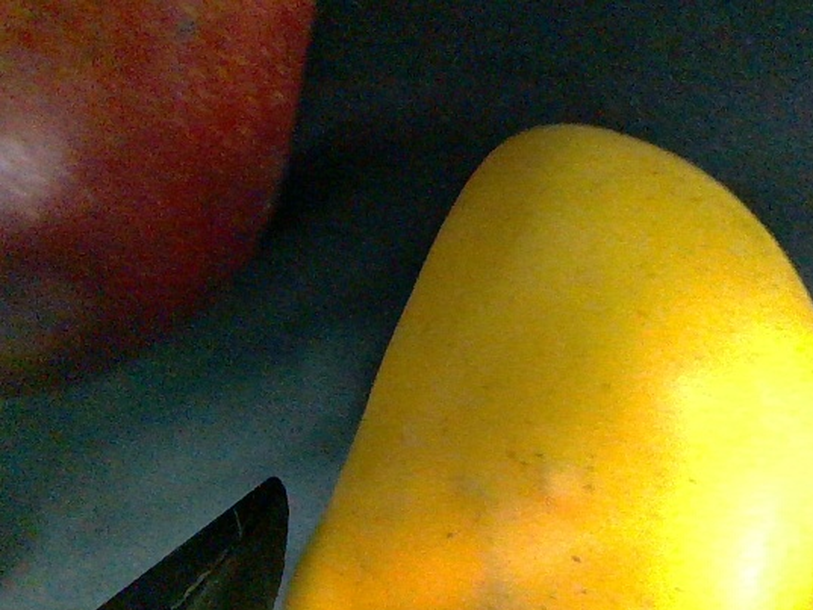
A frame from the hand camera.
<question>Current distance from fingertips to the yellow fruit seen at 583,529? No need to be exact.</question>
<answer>About 4 centimetres</answer>
